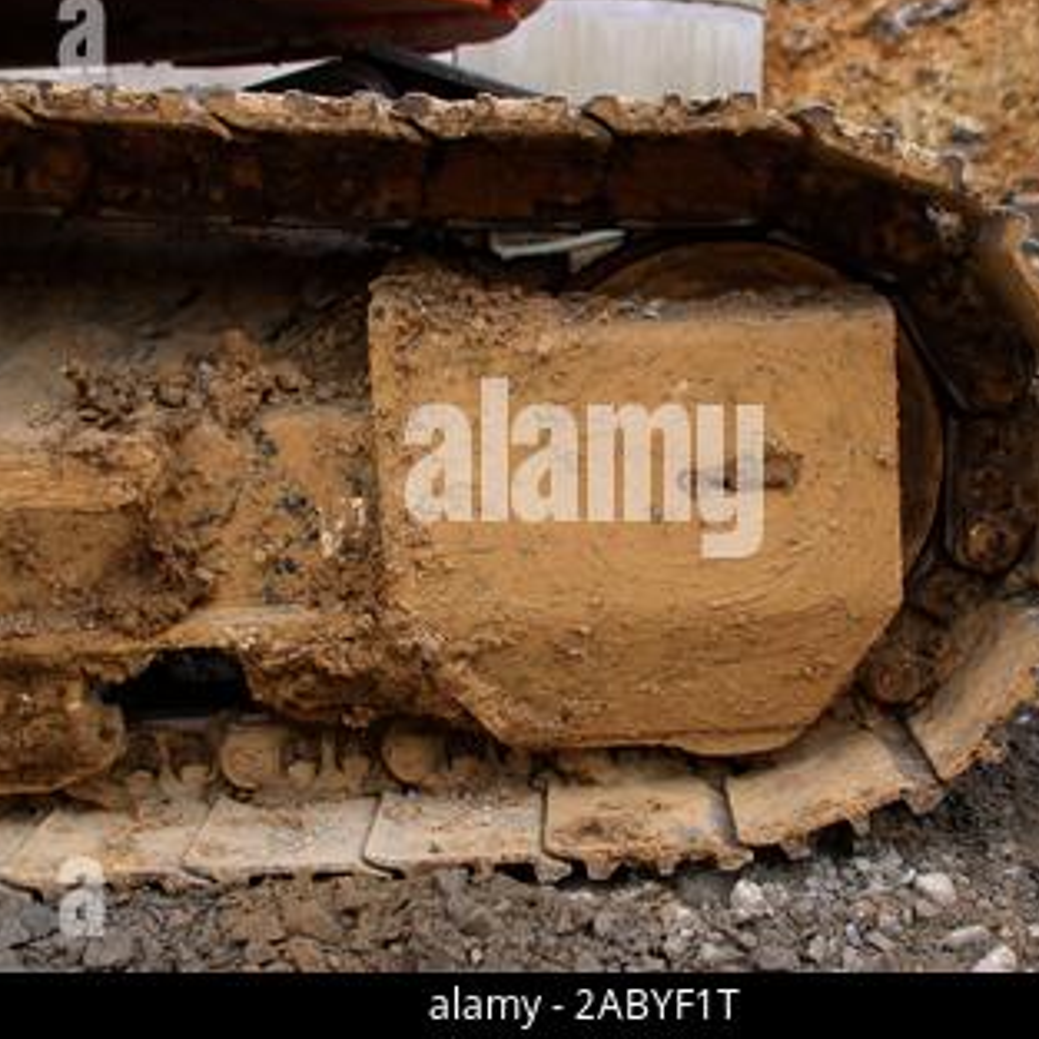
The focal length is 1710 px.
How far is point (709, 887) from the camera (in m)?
2.738
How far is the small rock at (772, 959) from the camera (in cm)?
252.1
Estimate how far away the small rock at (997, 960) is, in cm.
246.1
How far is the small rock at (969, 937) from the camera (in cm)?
254.1
